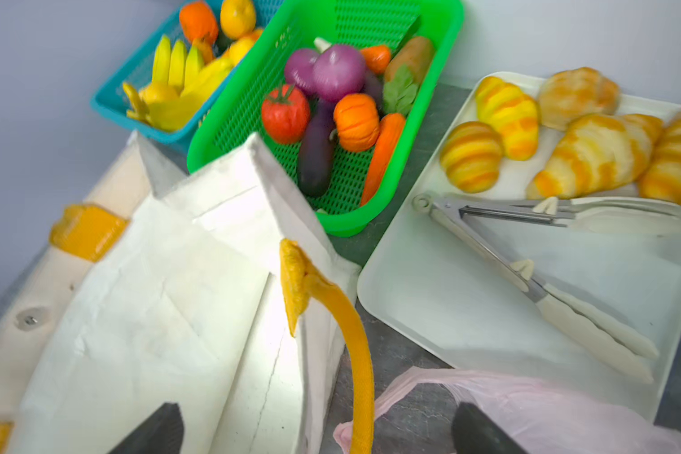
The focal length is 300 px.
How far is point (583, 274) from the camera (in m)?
0.31
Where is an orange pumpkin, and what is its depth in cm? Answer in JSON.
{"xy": [355, 114], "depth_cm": 38.7}
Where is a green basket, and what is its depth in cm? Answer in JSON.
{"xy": [358, 17], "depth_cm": 47.7}
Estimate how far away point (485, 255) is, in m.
0.32
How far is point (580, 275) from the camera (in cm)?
30.8
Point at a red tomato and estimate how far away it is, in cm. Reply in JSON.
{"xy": [286, 112], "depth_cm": 42.2}
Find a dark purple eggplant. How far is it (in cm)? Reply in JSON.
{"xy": [316, 146], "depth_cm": 40.6}
